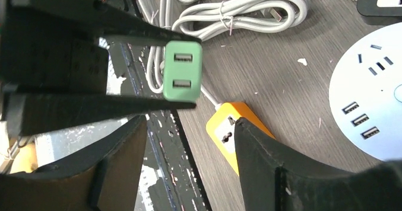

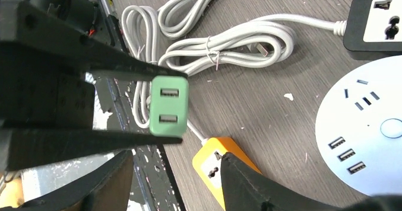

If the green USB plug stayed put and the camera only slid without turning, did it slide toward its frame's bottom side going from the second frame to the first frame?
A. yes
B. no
A
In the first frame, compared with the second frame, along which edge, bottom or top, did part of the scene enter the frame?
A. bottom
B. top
A
